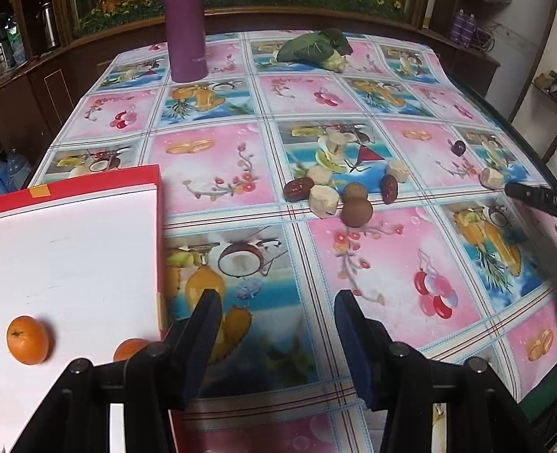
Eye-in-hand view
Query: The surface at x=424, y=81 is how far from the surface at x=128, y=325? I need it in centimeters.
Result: about 64.6 cm
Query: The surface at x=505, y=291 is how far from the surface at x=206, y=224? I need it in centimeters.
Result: about 28.3 cm
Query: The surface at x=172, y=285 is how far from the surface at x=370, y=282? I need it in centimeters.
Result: about 14.7 cm
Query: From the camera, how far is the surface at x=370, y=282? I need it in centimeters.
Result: about 19.9 cm
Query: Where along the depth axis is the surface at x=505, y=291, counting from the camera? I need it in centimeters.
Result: about 19.2 cm
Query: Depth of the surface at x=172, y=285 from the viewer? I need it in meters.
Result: about 0.190 m
